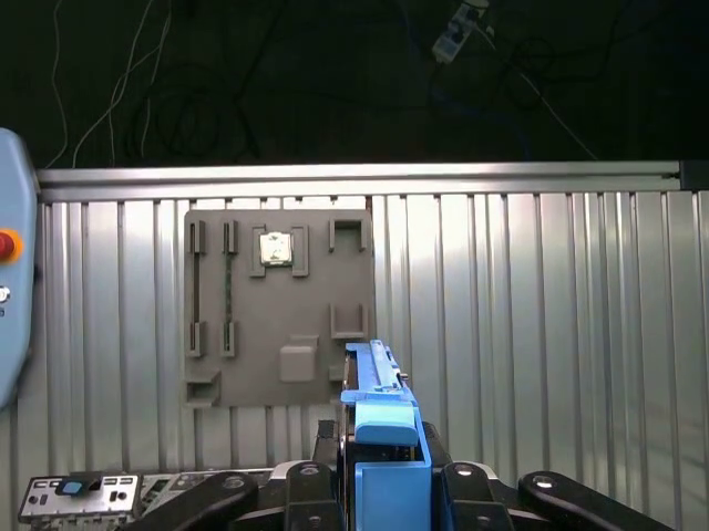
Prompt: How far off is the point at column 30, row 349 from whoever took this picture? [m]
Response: I'd estimate 0.475 m.

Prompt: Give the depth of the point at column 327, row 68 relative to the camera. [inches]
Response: 52.4 in or so.

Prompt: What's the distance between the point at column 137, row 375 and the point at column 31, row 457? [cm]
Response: I get 14.3 cm.

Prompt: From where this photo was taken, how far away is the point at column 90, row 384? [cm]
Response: It's 48.1 cm away.

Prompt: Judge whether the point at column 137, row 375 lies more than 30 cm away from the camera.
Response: yes

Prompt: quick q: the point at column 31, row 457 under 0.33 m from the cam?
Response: no

